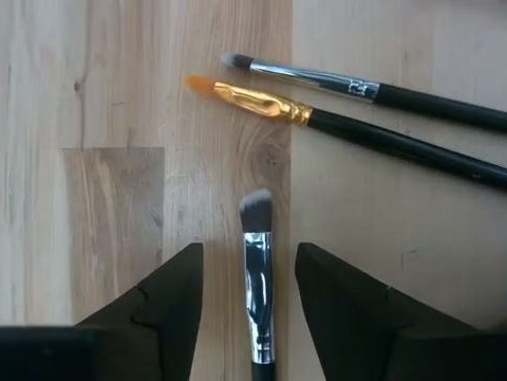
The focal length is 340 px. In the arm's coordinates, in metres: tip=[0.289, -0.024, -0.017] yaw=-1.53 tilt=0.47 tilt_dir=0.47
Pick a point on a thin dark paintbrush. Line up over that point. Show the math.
Thin dark paintbrush: pixel (256, 277)
Spot straight below the gripper: (258, 253)
Offset right in the image ≈ -0.001 m
Offset up in the image ≈ -0.007 m
Image right, in the arm's axes = (cos(yaw), sin(yaw)) = (cos(-1.53), sin(-1.53)) = (0.041, -0.999)
Image up, in the arm's axes = (-sin(yaw), cos(yaw)) = (0.999, 0.041)
Move = offset right × image right + offset up × image up = -0.001 × (0.041, -0.999) + (-0.007) × (0.999, 0.041) = (-0.007, 0.001) m
Target = tip + move = (0.289, -0.024) + (-0.007, 0.001) = (0.282, -0.023) m
Length of the move = √((-0.007)² + 0.001²) = 0.007 m
Lined up before moving (within 0.02 m)? 0.007 < 0.02, so yes
